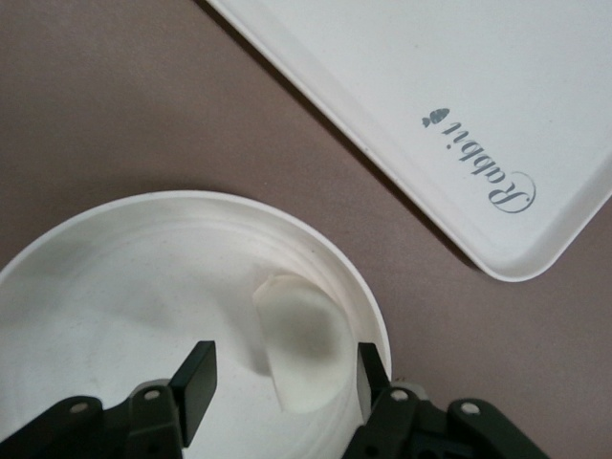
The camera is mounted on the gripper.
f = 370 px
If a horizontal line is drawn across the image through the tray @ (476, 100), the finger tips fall below it.
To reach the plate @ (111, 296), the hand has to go left.
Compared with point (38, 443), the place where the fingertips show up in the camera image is higher.
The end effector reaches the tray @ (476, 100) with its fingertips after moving 4.0 inches to the right, 5.2 inches up and 2.0 inches forward.
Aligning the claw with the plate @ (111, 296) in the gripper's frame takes 3.3 inches to the left and 1.2 inches up.
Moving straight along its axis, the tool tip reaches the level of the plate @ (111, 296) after 0.6 inches.
